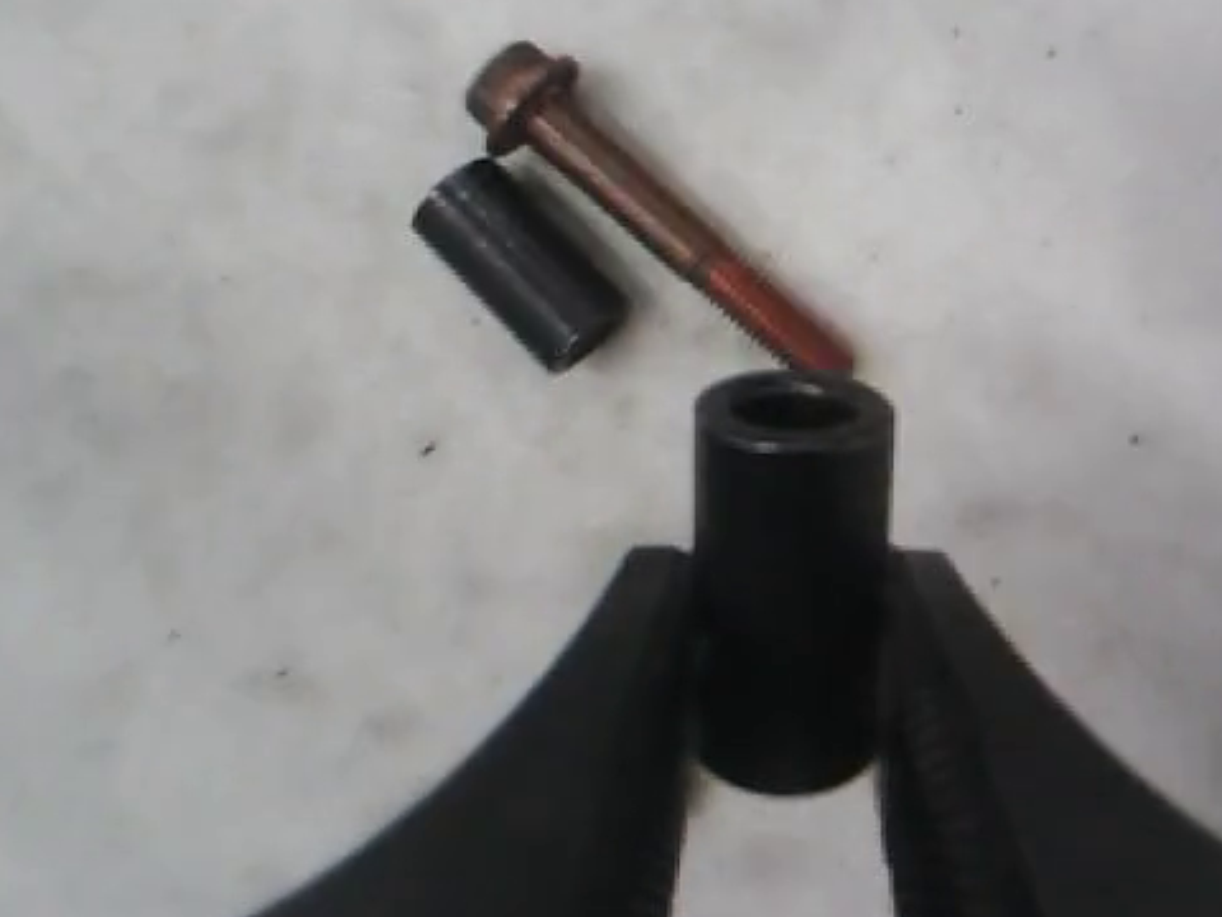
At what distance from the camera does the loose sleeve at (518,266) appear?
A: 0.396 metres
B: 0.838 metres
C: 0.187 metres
C: 0.187 metres
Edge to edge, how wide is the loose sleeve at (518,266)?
0.017 metres
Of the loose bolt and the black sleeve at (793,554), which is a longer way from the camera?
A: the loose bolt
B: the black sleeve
A: the loose bolt
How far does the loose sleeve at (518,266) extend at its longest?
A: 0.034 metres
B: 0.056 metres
A: 0.034 metres
